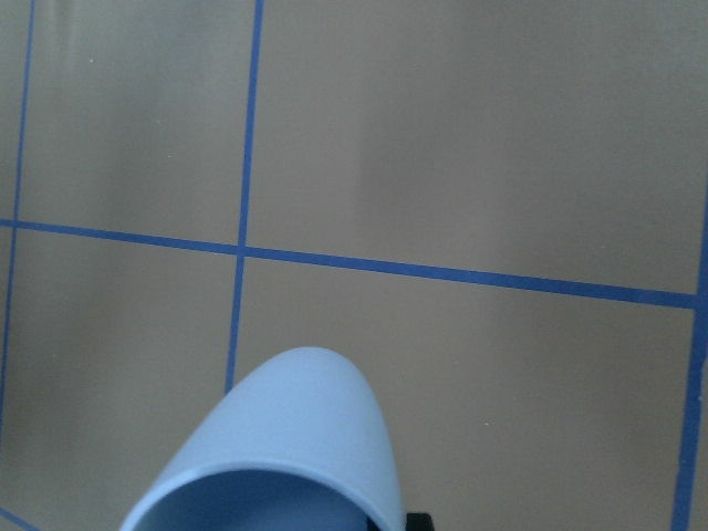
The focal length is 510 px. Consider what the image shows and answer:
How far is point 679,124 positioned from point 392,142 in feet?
0.690

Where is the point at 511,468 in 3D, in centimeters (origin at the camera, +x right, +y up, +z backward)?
(12.0, -15.6, -38.9)

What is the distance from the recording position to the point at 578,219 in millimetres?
372

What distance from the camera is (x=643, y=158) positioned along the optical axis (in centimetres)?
35.4

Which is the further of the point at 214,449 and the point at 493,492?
the point at 493,492

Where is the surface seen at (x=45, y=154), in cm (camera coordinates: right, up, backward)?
(-39.3, 14.0, -64.9)

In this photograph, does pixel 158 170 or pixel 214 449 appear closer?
pixel 214 449

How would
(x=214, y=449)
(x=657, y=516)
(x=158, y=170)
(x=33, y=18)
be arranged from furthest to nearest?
(x=33, y=18), (x=158, y=170), (x=657, y=516), (x=214, y=449)

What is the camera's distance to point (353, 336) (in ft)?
1.478

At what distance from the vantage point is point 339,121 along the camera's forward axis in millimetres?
461

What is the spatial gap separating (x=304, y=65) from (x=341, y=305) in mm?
227

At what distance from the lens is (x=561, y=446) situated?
0.374 m

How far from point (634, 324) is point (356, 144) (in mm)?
263

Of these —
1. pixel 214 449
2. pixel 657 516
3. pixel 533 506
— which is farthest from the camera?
pixel 533 506

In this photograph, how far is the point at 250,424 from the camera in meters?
0.137

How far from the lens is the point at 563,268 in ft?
1.232

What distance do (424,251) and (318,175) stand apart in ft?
0.410

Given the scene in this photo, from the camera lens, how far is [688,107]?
13.50 inches

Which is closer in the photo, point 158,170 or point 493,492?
point 493,492

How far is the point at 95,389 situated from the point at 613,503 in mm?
543

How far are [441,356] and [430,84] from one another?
225 mm

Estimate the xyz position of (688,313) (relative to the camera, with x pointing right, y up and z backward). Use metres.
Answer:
(0.224, -0.033, -0.341)

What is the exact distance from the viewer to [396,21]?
438 mm
